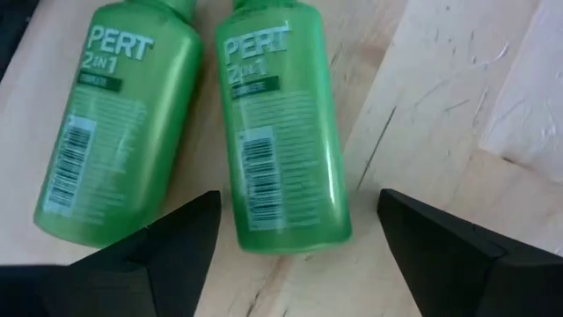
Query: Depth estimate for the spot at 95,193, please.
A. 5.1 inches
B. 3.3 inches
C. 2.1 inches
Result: B. 3.3 inches
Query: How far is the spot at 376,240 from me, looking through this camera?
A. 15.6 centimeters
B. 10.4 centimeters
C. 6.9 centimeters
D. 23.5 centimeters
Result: B. 10.4 centimeters
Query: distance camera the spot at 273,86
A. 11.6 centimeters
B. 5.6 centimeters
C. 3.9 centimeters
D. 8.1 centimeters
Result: D. 8.1 centimeters
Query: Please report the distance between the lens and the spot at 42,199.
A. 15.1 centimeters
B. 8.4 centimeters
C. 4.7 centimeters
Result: B. 8.4 centimeters
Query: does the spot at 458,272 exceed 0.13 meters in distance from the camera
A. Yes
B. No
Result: B. No
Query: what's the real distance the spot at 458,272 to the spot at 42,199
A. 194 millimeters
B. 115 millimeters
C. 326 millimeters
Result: B. 115 millimeters
